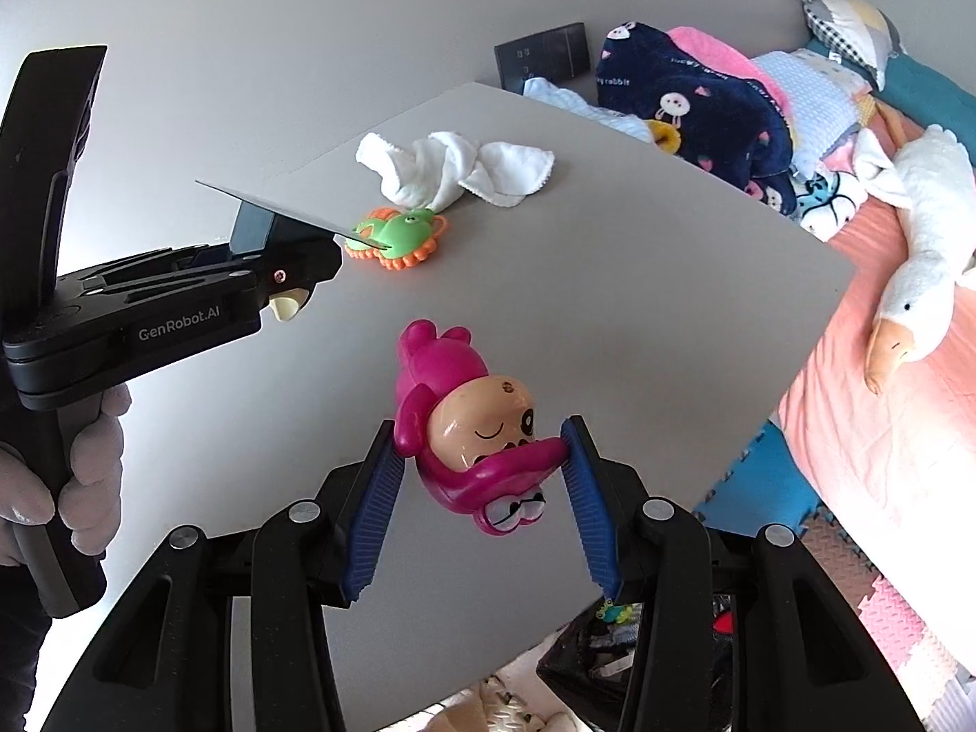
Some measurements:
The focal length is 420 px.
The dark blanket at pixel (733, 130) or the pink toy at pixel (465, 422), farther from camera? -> dark blanket
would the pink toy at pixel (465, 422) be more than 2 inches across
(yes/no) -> no
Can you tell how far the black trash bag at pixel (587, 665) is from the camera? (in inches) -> 23
